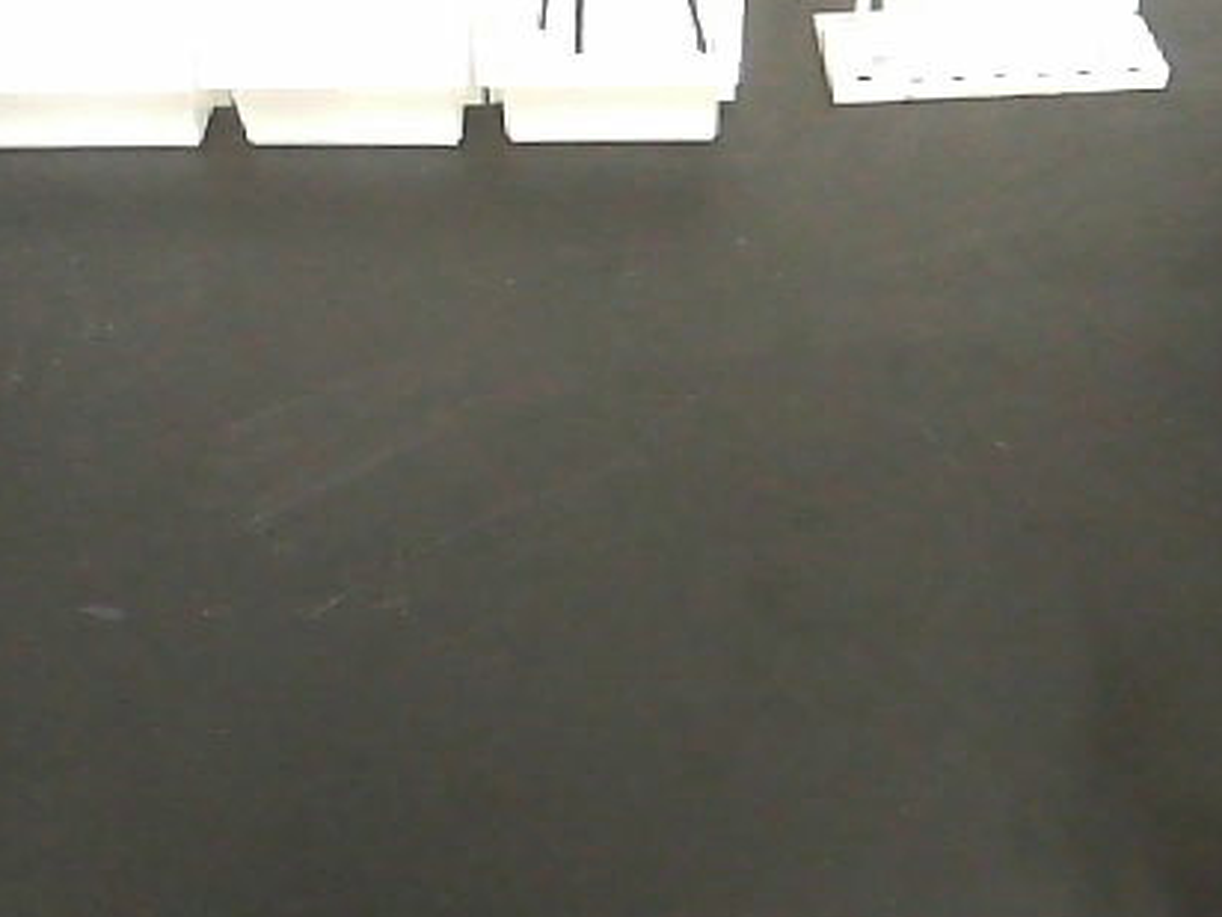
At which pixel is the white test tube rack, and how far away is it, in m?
(944, 31), 0.940 m
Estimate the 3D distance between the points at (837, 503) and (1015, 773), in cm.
17.2
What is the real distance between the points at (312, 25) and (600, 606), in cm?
55.0
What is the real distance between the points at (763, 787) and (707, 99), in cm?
47.0
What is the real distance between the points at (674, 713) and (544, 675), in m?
0.061
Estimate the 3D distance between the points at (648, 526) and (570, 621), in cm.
6.8
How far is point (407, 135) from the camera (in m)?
0.898
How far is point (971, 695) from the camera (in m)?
0.634
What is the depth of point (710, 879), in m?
0.583
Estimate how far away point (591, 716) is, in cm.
63.2
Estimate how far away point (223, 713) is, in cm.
63.2
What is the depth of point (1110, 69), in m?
0.948
